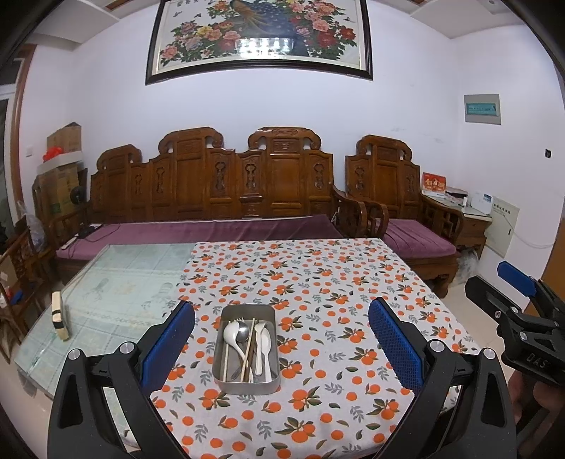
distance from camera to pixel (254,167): 5 ft.
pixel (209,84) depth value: 4 ft.
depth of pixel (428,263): 4 ft.
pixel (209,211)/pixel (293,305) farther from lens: Pixel (209,211).
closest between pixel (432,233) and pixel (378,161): Pixel (432,233).
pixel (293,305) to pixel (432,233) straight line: 4 ft.
